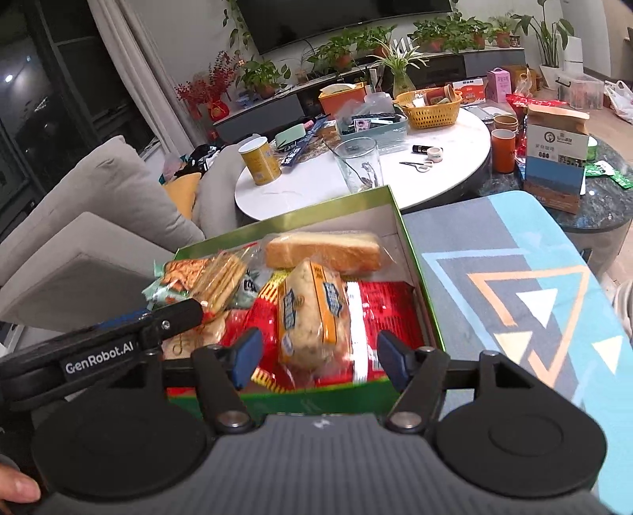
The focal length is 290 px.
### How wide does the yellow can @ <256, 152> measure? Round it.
8 cm

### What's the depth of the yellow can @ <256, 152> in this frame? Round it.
71 cm

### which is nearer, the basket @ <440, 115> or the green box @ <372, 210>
the green box

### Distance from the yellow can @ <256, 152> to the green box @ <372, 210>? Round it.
52 cm

